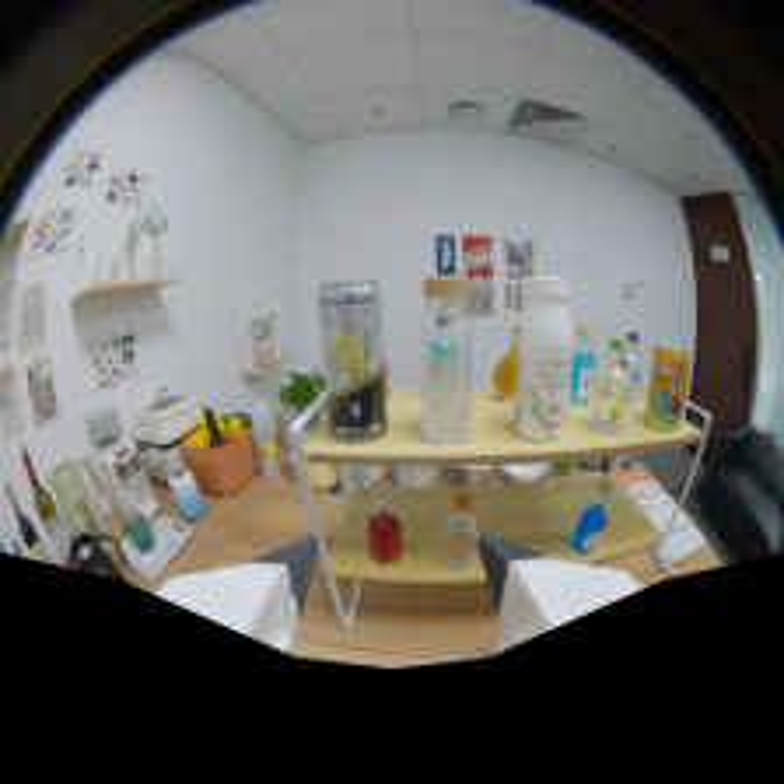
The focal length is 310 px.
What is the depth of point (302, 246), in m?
1.937
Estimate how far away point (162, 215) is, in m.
0.587
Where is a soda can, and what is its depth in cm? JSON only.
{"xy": [348, 313], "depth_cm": 24.2}
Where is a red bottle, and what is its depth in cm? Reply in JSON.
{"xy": [386, 533], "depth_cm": 31.4}
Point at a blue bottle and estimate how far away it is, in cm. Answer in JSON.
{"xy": [593, 523], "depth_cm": 28.4}
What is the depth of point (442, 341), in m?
0.245
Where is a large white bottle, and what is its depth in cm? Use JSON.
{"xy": [544, 341], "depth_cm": 23.2}
